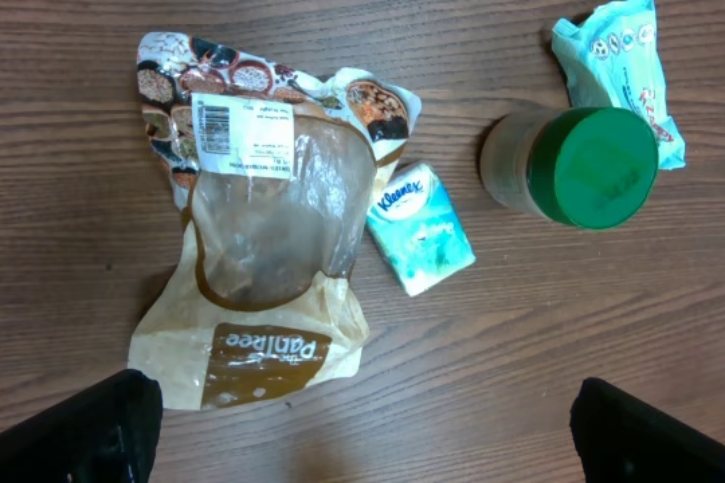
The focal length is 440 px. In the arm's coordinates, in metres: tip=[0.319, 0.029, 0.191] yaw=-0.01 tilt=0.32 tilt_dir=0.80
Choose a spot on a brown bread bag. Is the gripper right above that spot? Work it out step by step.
Brown bread bag: at (267, 242)
Spot straight below the gripper: (299, 239)
Offset right in the image ~ -0.017 m
Offset up in the image ~ -0.004 m
Image right, in the arm's axes = (cos(yaw), sin(yaw)) = (cos(-0.01), sin(-0.01)) = (1.000, -0.010)
Image up, in the arm's axes = (-sin(yaw), cos(yaw)) = (0.010, 1.000)
Move = offset right * image right + offset up * image up = -0.017 * (1.000, -0.010) + (-0.004) * (0.010, 1.000) = (-0.017, -0.004) m
New position = tip + move = (0.319, 0.029) + (-0.017, -0.004) = (0.302, 0.025) m
Length of the move = sqrt((-0.017)**2 + (-0.004)**2) = 0.017 m
Lined up (within 0.02 m)? 0.017 < 0.02, so yes
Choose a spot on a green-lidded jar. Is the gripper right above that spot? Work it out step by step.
Green-lidded jar: at (582, 169)
Spot straight below the gripper: (299, 239)
Offset right in the image ~ 0.146 m
Offset up in the image ~ 0.041 m
Image right, in the arm's axes = (cos(yaw), sin(yaw)) = (cos(-0.01), sin(-0.01)) = (1.000, -0.010)
Image up, in the arm's axes = (-sin(yaw), cos(yaw)) = (0.010, 1.000)
Move = offset right * image right + offset up * image up = 0.146 * (1.000, -0.010) + 0.041 * (0.010, 1.000) = (0.146, 0.040) m
New position = tip + move = (0.319, 0.029) + (0.146, 0.040) = (0.465, 0.069) m
Length of the move = sqrt(0.146**2 + 0.040**2) = 0.151 m
Lined up (within 0.02 m)? 0.151 >= 0.02, so no
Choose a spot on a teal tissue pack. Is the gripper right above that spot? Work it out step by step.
Teal tissue pack: at (422, 244)
Spot straight below the gripper: (299, 239)
Offset right in the image ~ 0.079 m
Offset up in the image ~ -0.010 m
Image right, in the arm's axes = (cos(yaw), sin(yaw)) = (cos(-0.01), sin(-0.01)) = (1.000, -0.010)
Image up, in the arm's axes = (-sin(yaw), cos(yaw)) = (0.010, 1.000)
Move = offset right * image right + offset up * image up = 0.079 * (1.000, -0.010) + (-0.010) * (0.010, 1.000) = (0.079, -0.011) m
New position = tip + move = (0.319, 0.029) + (0.079, -0.011) = (0.398, 0.018) m
Length of the move = sqrt(0.079**2 + (-0.011)**2) = 0.080 m
Lined up (within 0.02 m)? 0.080 >= 0.02, so no
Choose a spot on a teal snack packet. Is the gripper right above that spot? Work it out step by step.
Teal snack packet: at (616, 61)
Spot straight below the gripper: (299, 239)
Offset right in the image ~ 0.209 m
Offset up in the image ~ 0.107 m
Image right, in the arm's axes = (cos(yaw), sin(yaw)) = (cos(-0.01), sin(-0.01)) = (1.000, -0.010)
Image up, in the arm's axes = (-sin(yaw), cos(yaw)) = (0.010, 1.000)
Move = offset right * image right + offset up * image up = 0.209 * (1.000, -0.010) + 0.107 * (0.010, 1.000) = (0.210, 0.105) m
New position = tip + move = (0.319, 0.029) + (0.210, 0.105) = (0.529, 0.134) m
Length of the move = sqrt(0.210**2 + 0.105**2) = 0.235 m
Lined up (within 0.02 m)? 0.235 >= 0.02, so no
